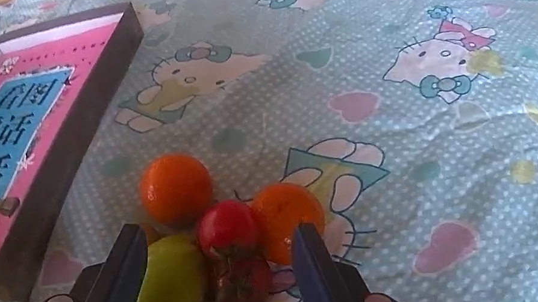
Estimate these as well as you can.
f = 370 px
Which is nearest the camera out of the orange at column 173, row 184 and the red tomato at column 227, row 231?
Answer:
The red tomato.
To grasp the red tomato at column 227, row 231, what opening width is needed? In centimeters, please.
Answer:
About 2.8 cm.
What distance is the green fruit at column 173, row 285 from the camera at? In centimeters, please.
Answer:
About 16.7 cm.
